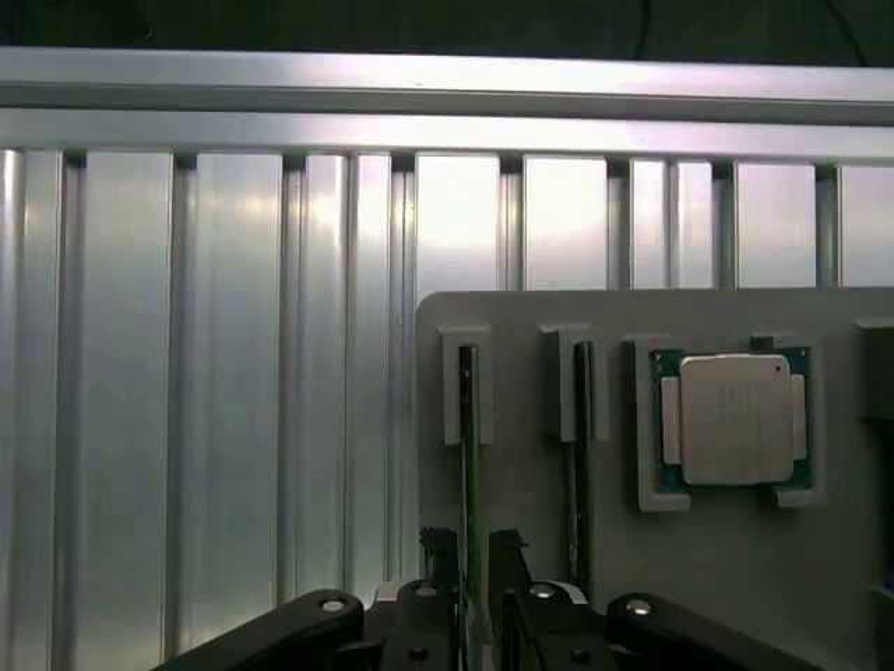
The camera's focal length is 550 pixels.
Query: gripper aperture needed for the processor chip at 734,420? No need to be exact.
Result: The width of the processor chip at 734,420 is 0.04 m.
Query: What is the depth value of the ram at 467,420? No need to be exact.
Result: In camera coordinates, the ram at 467,420 has a depth of 0.17 m.
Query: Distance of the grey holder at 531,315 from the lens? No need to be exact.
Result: From the viewpoint of this photo, the grey holder at 531,315 is 0.19 m away.
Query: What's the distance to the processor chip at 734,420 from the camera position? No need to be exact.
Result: The distance between the lens and the processor chip at 734,420 is 0.18 m.
